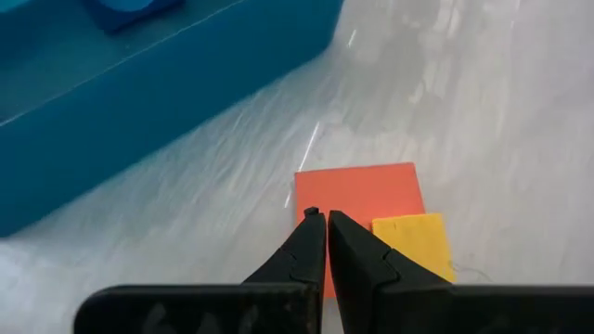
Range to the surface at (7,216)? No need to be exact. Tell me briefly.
Roughly 6 inches from the viewpoint.
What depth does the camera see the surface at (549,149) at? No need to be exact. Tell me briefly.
About 7 inches.
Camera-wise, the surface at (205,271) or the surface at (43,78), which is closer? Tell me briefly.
Pretty sure it's the surface at (205,271).
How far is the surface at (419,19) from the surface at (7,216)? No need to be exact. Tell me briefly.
11 inches
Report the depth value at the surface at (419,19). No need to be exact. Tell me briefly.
Somewhere near 8 inches.
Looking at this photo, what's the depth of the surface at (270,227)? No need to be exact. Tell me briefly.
Somewhere near 6 inches.
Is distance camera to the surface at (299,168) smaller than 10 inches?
Yes
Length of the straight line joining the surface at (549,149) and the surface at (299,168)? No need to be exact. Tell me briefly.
About 6 inches.
